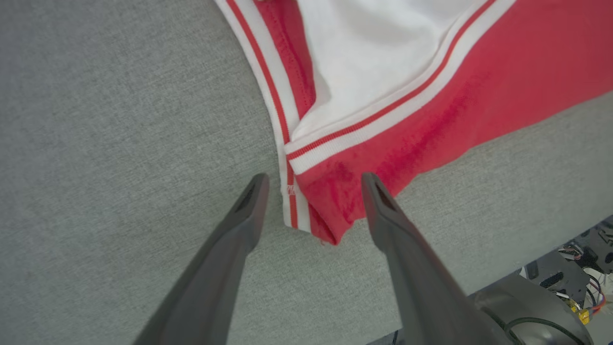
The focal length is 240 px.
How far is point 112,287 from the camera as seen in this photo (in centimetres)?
14.4

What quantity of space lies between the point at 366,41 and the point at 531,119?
121mm

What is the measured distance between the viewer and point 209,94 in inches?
4.91

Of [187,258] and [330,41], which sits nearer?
[330,41]

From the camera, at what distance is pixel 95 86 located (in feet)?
0.394

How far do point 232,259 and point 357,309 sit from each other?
14.5cm

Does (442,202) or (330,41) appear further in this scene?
(442,202)

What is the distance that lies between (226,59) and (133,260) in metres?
0.135

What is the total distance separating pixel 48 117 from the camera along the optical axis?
0.398ft

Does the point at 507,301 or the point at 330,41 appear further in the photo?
the point at 507,301

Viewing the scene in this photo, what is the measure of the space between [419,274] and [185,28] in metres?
0.148

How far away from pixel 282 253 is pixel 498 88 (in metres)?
0.164

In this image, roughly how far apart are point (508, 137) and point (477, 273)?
111 mm

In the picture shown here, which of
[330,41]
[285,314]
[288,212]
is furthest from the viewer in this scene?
[285,314]

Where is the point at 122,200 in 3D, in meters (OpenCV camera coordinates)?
(-0.108, 0.022, 0.133)

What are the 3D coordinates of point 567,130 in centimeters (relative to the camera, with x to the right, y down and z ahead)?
(17.9, -2.3, 15.2)

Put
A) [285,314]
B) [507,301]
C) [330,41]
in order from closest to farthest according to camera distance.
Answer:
[330,41] → [285,314] → [507,301]

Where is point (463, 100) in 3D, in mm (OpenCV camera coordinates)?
(89, -36, 131)

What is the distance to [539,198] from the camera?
0.165 m

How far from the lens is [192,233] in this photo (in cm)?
14.1

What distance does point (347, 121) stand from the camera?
0.411ft

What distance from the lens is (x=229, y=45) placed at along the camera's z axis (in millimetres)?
121

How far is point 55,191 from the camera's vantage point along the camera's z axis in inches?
5.08
